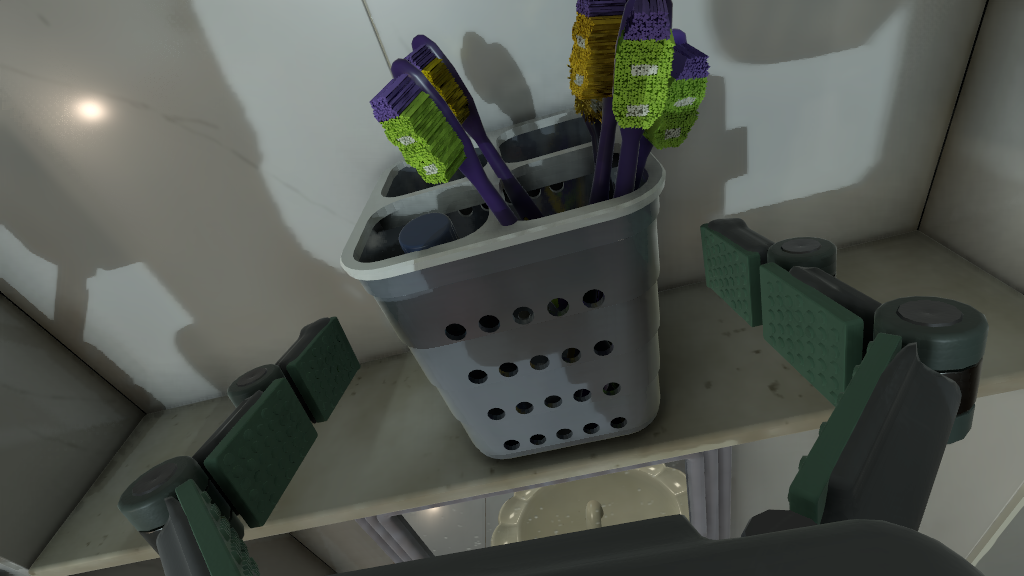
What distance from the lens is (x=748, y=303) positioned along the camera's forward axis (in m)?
0.134

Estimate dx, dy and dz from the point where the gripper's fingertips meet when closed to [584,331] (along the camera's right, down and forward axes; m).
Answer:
(0.026, 0.012, 0.002)

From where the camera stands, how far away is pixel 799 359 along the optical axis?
0.110m

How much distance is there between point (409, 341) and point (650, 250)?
0.096 m

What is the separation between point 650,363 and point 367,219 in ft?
0.437

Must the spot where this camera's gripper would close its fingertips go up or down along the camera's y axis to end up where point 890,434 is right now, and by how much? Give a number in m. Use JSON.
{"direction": "down", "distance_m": 0.018}

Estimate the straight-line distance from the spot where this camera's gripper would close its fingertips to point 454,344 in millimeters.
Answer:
30

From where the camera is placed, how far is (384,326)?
12.10 inches

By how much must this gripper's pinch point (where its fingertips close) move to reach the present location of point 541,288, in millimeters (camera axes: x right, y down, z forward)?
(8, -5, -13)

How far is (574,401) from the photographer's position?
0.198m

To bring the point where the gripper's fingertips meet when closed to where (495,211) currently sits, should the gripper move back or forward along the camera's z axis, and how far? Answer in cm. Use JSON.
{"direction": "back", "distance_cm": 2.8}

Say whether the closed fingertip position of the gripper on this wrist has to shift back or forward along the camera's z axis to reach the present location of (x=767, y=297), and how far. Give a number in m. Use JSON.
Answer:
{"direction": "back", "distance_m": 0.051}

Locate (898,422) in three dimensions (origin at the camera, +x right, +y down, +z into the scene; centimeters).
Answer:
(6.2, 2.2, 7.2)

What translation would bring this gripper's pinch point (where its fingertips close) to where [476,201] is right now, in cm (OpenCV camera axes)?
(-1.7, -4.2, 2.2)

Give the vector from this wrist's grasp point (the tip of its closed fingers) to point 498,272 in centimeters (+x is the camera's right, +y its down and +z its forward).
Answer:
(-0.7, -1.0, -1.8)

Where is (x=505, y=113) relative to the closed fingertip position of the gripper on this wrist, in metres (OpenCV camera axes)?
(-0.006, -0.094, 0.058)

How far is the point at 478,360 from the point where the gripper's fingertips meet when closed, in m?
0.030

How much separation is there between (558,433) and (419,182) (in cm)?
15.0

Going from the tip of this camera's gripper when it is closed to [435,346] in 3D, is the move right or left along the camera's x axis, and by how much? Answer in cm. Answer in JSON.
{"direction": "left", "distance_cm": 3.1}

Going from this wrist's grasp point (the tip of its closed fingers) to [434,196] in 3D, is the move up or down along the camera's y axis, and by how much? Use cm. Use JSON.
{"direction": "up", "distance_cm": 4.3}
